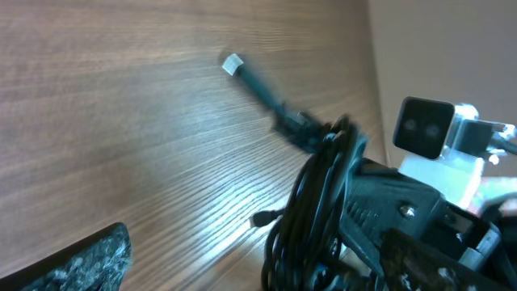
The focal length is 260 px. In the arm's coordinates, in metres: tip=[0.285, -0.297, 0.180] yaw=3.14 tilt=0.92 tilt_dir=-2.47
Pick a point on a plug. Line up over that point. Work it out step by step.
Plug: pixel (233, 64)
Spot straight below the gripper: (100, 191)
Error right in the picture ≈ 0.150 m
Error up in the picture ≈ 0.156 m
Picture right, in the arm's axes = (cos(yaw), sin(yaw)) = (cos(3.14), sin(3.14)) = (-1.000, 0.002)
Picture up, in the arm's axes = (-sin(yaw), cos(yaw)) = (-0.002, -1.000)
Move = error right × picture right + error up × picture up = 0.150 × (-1.000, 0.002) + 0.156 × (-0.002, -1.000) = (-0.150, -0.156) m
Target = tip + move = (0.285, -0.297) + (-0.150, -0.156) = (0.135, -0.453) m
Distance to move = √((-0.150)² + (-0.156)²) = 0.216 m
Lined up to begin with (within 0.02 m)? 0.216 ≥ 0.02, so no
